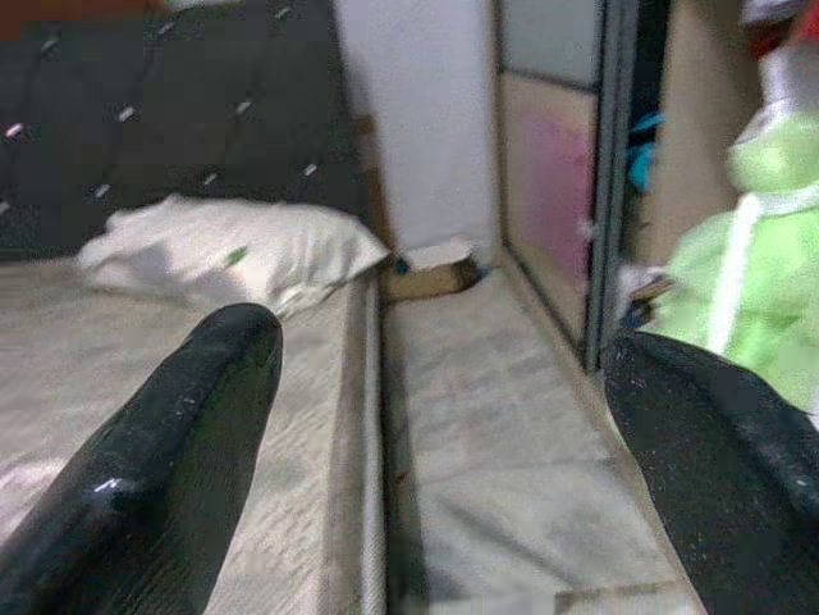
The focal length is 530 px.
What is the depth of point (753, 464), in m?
0.064
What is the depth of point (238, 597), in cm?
49.7
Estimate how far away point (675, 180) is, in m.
0.982
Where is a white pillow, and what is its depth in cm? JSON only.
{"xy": [279, 256], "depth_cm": 95.1}
